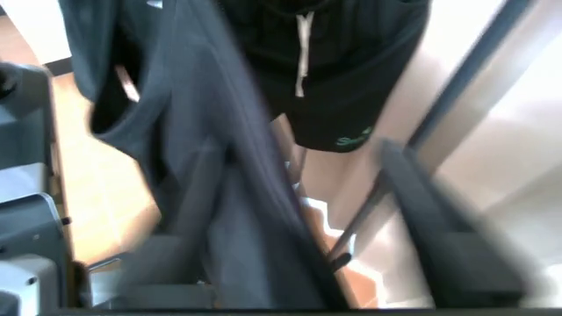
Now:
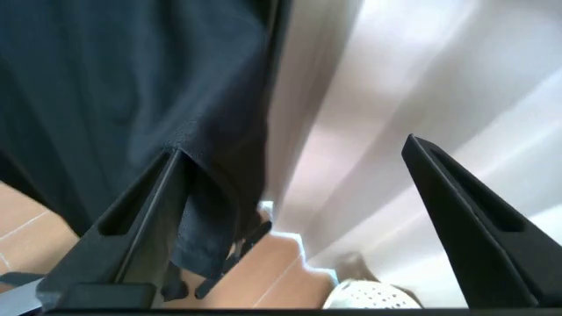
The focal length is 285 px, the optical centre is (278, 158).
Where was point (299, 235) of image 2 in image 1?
[376, 272]
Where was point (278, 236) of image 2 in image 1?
[354, 268]
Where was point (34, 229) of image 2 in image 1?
[141, 217]
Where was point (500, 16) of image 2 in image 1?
out of view
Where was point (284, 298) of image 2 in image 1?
out of view
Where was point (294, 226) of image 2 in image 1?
[373, 261]
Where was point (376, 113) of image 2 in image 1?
[511, 168]
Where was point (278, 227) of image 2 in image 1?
[356, 259]
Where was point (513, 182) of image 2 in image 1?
out of view
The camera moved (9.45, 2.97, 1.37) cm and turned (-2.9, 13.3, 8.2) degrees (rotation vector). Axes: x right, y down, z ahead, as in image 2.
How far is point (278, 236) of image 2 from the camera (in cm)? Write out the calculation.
Same point in image 1: (354, 268)
Lens distortion: small
Corrected for the turn = (354, 268) rotated by (2.9, -13.3, -8.2) degrees = (299, 241)
Disparity in x = 299 - 278 = 21 px
Pixels from centre = 299 - 278 = 21 px
Depth = (focal length * move right - pixels from centre * move ahead) / disparity = (285 * 9.45 - 21 * 1.37) / 21 = (2693.25 - 28.77) / 21 = 2664.48 / 21 = 126.9 cm
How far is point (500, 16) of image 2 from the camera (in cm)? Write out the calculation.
Same point in image 1: out of view, so can't triangulate
Estimated depth ≈ 34.1 cm
